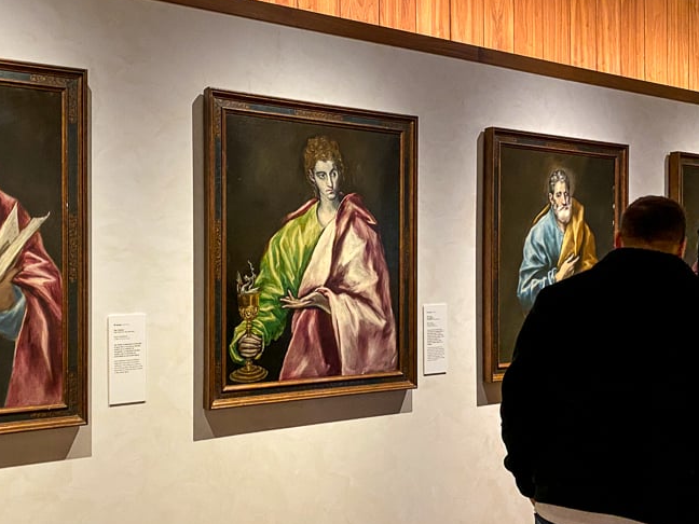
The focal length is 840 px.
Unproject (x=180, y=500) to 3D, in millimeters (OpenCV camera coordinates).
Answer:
(-608, 860, 3010)

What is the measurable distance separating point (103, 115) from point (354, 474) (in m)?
1.75

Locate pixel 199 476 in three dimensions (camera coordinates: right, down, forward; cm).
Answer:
(-55, 78, 306)

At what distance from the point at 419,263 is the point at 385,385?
568mm

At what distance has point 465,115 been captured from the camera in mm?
3908

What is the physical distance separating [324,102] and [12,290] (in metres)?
1.44

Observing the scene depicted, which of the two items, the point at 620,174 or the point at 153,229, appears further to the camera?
the point at 620,174

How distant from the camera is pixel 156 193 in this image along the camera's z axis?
2972 millimetres

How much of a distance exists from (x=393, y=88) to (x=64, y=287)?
167 centimetres

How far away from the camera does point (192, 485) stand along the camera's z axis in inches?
120

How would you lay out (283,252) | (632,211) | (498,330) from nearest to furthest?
(632,211)
(283,252)
(498,330)

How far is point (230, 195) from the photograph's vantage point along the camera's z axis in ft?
10.2

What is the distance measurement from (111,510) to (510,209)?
228 centimetres

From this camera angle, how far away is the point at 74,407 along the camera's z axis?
9.06ft

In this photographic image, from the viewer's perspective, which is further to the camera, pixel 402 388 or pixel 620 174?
pixel 620 174

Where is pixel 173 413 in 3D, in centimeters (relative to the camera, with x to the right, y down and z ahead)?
(-63, 54, 300)

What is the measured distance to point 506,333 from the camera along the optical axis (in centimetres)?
404

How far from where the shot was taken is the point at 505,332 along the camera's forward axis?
404 centimetres

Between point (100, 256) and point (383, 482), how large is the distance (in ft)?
5.14

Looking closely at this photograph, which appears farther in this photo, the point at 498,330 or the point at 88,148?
the point at 498,330

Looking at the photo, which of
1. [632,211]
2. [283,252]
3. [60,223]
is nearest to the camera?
[632,211]

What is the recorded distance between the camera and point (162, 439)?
9.75ft

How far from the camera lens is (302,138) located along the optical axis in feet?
10.9
